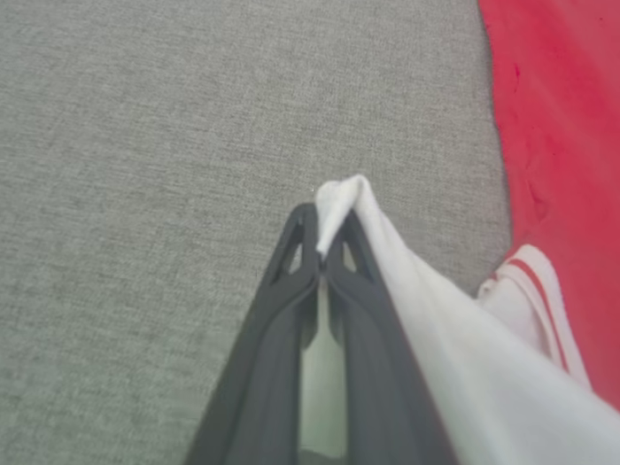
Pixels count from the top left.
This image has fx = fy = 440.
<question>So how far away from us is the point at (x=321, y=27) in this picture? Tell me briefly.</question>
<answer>21 cm.</answer>
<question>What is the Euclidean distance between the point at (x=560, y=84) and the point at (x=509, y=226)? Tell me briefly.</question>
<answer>Close to 10 cm.</answer>
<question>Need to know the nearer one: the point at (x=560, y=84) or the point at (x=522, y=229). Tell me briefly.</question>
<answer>the point at (x=522, y=229)</answer>
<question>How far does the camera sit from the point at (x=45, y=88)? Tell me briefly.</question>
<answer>Around 17 cm.</answer>
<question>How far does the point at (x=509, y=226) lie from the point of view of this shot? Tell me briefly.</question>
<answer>The depth is 16 cm.</answer>
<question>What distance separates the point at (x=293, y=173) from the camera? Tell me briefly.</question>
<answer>16 cm or so.</answer>
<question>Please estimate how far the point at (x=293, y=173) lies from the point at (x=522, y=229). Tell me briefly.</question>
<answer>Roughly 9 cm in a straight line.</answer>
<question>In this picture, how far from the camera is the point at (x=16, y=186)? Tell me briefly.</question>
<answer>The depth is 15 cm.</answer>
